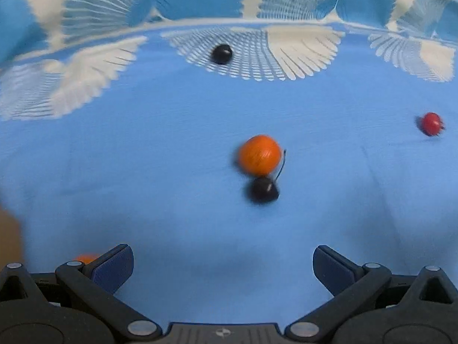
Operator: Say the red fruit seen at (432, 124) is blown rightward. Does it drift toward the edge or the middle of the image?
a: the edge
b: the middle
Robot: a: the edge
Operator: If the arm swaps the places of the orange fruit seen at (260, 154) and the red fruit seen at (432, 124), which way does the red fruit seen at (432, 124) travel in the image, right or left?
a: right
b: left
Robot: b: left
